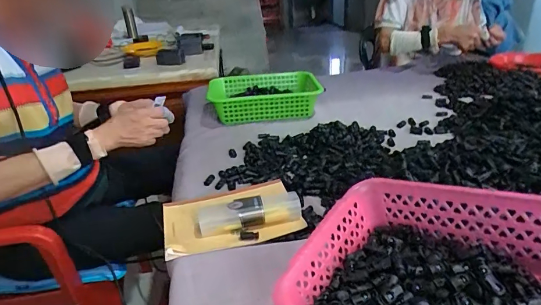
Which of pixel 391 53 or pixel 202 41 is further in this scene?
pixel 202 41

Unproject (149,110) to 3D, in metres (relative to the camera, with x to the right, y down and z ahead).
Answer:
(-0.249, -0.085, 0.771)

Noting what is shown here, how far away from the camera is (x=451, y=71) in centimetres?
124.0

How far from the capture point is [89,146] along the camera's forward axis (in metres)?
0.726

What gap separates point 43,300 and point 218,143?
0.490 metres

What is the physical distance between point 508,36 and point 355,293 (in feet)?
8.688

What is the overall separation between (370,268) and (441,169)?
239 millimetres

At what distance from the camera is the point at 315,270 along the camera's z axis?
0.412 meters

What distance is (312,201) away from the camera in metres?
0.657

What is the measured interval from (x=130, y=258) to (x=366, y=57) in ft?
4.195

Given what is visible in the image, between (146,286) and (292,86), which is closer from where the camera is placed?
(292,86)

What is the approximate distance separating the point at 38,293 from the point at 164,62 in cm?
154.1

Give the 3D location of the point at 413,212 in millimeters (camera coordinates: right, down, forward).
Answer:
(173, 73, 454)

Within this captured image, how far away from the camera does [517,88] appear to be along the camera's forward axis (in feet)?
3.519

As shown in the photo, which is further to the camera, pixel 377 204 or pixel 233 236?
pixel 233 236

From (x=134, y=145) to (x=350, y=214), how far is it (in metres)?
0.505

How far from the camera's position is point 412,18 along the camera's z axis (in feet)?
4.330

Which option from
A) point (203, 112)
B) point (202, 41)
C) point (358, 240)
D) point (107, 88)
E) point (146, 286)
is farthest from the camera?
point (202, 41)

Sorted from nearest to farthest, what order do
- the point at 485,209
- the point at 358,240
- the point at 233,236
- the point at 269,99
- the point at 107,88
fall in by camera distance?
1. the point at 485,209
2. the point at 358,240
3. the point at 233,236
4. the point at 269,99
5. the point at 107,88

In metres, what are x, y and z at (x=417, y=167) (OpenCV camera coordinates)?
(0.227, 0.024, 0.579)

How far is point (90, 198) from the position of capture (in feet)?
2.566

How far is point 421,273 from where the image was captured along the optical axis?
1.239 ft

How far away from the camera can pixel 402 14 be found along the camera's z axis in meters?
1.295
